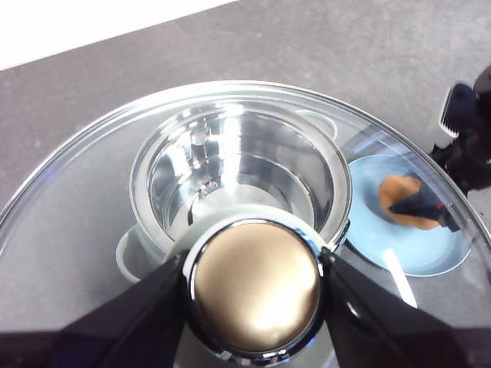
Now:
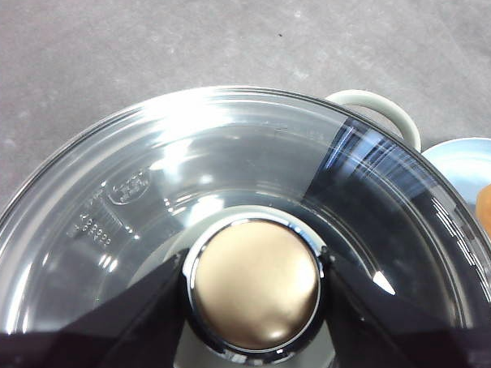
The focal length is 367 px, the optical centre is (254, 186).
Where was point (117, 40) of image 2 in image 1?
[197, 78]
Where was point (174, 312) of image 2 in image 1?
on the gripper
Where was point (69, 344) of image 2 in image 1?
on the gripper
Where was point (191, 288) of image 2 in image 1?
moved
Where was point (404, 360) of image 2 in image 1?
on the gripper
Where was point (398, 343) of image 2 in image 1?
on the gripper
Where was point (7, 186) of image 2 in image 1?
[127, 143]
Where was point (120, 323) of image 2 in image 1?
on the gripper
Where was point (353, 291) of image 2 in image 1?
on the gripper
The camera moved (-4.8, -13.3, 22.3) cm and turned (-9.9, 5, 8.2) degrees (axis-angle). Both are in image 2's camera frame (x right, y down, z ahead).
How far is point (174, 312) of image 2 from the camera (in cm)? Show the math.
In image 1: it moves with the camera, so can't triangulate
Depth ≈ 11.2 cm
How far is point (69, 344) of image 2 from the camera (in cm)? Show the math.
In image 1: it moves with the camera, so can't triangulate
Depth ≈ 6.3 cm
